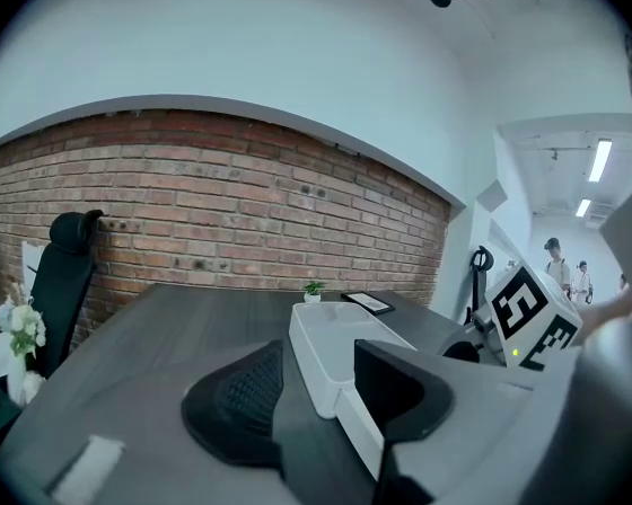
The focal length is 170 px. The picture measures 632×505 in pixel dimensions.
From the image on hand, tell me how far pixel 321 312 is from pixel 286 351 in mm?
121

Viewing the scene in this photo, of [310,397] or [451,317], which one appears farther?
[451,317]

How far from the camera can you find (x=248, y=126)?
0.557 m

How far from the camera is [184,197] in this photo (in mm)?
523

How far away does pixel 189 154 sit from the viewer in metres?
0.500

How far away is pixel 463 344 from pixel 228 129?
2.838 ft

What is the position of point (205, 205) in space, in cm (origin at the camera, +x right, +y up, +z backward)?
(-40.4, 17.7, -55.8)

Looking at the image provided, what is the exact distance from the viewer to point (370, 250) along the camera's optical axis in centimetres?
85.1

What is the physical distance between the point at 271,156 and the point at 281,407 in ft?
2.468

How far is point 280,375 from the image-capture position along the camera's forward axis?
0.090 meters

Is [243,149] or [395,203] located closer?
[243,149]

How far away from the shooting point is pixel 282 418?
18.3cm

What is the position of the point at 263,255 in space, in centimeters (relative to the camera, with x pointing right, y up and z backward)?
(-21.0, -1.0, -66.4)

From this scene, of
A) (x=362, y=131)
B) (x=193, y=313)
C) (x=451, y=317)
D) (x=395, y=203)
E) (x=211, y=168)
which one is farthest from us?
(x=451, y=317)

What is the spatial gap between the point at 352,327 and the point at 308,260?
1.396 ft

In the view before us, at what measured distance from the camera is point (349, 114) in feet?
1.823

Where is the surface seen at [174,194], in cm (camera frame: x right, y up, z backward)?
(-51.7, 22.0, -50.6)

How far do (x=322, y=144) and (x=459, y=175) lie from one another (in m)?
0.930

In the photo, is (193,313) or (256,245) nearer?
(193,313)

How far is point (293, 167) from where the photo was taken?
2.136ft

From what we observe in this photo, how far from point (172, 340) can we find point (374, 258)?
0.871 m

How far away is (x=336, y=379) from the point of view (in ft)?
0.642

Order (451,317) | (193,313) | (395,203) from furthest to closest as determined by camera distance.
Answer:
(451,317) → (395,203) → (193,313)
